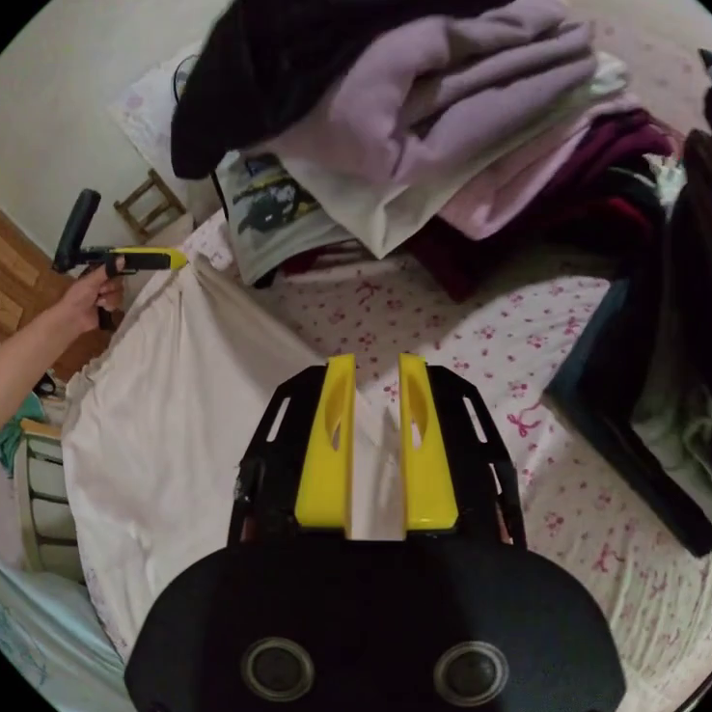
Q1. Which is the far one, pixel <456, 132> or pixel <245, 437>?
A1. Pixel <245, 437>

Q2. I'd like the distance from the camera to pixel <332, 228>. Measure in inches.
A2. Approximately 8.5 inches

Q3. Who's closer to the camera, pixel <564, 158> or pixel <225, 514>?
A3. Pixel <564, 158>

